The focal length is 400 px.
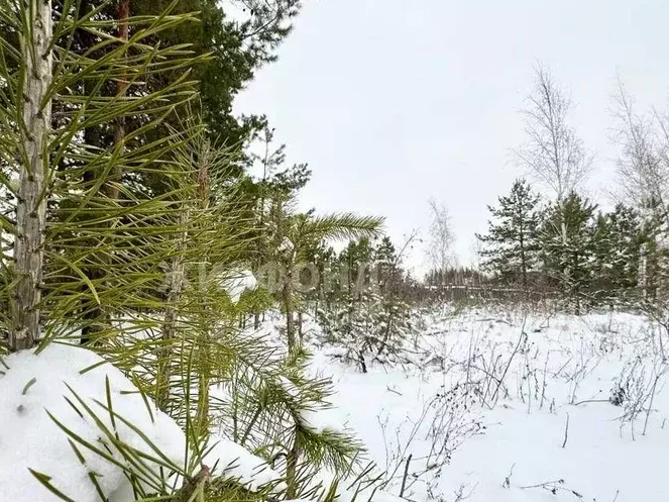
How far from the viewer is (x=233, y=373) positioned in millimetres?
1479

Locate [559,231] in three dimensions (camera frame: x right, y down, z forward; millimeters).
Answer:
(7869, -501, 16383)

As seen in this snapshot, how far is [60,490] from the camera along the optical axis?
0.33 m

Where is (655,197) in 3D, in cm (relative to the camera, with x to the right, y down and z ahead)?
(1148, -173, 1743)

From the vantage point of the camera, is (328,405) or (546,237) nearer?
(328,405)

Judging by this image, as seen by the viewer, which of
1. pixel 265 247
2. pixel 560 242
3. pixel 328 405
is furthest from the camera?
pixel 560 242

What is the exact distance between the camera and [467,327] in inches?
422

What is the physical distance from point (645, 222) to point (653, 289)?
403 centimetres

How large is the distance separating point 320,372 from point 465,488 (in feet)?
6.64

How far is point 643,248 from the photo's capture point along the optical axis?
15511 millimetres

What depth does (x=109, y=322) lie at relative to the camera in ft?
2.14

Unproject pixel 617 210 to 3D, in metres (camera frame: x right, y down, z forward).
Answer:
(11.78, -1.47, 20.00)

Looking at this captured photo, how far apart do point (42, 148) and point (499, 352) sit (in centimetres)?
813

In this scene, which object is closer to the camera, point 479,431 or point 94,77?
point 94,77

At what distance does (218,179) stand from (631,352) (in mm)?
8004

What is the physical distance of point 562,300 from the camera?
1502cm

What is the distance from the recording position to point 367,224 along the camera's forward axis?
321 cm

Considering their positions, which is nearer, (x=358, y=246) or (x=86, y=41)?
(x=86, y=41)

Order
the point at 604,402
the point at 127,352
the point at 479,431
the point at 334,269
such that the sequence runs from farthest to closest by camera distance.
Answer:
the point at 334,269 > the point at 604,402 > the point at 479,431 > the point at 127,352

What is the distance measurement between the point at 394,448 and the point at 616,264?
17.1 m

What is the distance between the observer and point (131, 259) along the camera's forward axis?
691mm

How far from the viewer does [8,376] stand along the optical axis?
0.42m

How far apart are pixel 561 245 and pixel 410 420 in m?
13.8
